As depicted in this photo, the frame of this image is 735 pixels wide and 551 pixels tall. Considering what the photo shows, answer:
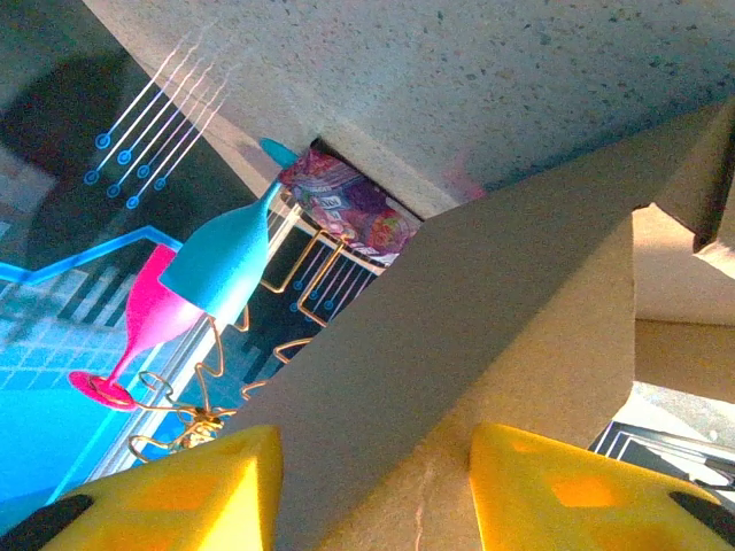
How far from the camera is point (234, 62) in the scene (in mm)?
307

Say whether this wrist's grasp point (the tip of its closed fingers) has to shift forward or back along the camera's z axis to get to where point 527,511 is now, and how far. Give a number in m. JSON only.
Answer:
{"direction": "back", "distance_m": 0.031}

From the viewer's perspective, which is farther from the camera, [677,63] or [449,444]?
[677,63]

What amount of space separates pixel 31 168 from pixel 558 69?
474 millimetres

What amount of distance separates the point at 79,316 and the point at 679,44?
2.192ft

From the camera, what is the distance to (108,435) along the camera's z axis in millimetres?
808

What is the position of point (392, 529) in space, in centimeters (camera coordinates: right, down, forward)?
(0.5, 5.2, 9.3)

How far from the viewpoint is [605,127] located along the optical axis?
160mm

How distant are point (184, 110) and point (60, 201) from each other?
0.167 metres

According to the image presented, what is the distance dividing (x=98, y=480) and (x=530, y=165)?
203 mm

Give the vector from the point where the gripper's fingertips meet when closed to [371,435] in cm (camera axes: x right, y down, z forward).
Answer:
(-0.1, 0.3, 1.6)

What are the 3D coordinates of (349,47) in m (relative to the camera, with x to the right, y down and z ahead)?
(-0.009, -0.109, 0.210)

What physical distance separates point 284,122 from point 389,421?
1.000ft

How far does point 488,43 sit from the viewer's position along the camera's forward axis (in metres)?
0.157

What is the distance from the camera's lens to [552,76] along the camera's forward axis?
15.3cm

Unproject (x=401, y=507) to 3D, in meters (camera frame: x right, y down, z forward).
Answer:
(0.007, 0.048, 0.093)

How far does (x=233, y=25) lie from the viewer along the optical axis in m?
0.258

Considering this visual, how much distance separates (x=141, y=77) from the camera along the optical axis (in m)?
0.469

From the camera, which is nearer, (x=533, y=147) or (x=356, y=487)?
(x=356, y=487)

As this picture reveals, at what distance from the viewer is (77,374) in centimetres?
46.7

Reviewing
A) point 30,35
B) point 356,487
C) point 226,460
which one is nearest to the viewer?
point 226,460

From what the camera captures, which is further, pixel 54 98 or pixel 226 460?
pixel 54 98

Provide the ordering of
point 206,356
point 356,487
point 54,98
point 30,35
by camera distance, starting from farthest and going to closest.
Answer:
point 206,356 > point 54,98 > point 30,35 > point 356,487

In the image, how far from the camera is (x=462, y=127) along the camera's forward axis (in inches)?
8.49

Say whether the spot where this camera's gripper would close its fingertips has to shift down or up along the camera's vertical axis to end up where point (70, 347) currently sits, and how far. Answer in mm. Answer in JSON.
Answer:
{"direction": "down", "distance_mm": 56}

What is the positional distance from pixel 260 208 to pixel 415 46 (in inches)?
11.36

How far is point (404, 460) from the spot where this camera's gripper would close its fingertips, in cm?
0.7
